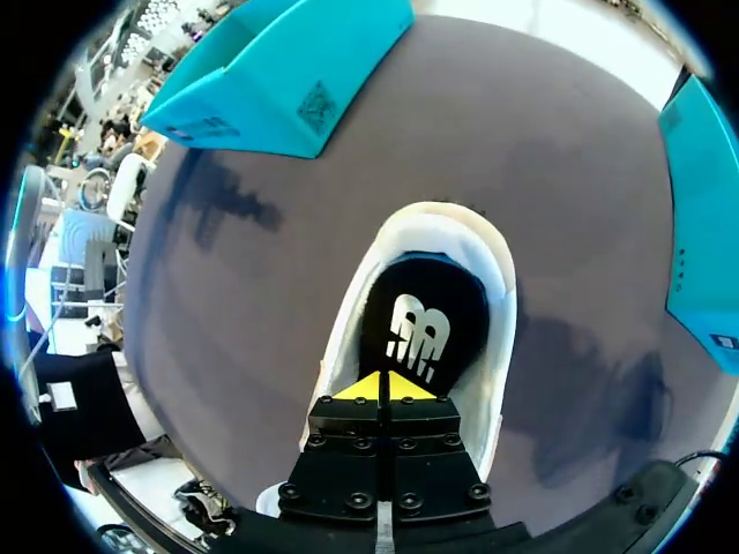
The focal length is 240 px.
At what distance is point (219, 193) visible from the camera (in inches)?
10.23

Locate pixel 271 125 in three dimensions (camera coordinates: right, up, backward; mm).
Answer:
(-100, 140, -163)

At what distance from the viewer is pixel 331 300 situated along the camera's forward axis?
208mm

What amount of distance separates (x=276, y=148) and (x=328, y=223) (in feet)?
0.379

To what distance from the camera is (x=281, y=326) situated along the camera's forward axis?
221mm

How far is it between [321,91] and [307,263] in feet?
0.547

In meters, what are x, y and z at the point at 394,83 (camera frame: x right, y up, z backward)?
(0.009, 0.223, -0.203)

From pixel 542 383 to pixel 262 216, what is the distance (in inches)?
12.44

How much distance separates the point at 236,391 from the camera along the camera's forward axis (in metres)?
0.239

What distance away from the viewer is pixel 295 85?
138 mm

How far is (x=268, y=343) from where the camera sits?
225mm

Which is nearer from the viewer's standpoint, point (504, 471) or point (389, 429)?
point (389, 429)

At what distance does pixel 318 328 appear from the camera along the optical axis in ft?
0.690

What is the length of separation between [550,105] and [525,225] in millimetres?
154

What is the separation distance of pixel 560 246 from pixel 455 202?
9.7 centimetres

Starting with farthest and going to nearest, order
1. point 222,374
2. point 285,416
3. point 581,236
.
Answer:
point 222,374
point 285,416
point 581,236

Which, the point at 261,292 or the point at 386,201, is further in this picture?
the point at 261,292

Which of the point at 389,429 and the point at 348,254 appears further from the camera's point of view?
the point at 348,254

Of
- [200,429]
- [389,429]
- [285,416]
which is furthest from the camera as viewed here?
[200,429]

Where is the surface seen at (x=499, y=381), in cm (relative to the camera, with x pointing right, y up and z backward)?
(5.0, -4.3, -9.4)

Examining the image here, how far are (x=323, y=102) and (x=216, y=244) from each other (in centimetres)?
21.3

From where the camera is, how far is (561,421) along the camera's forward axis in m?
0.151

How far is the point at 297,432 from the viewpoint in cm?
21.4
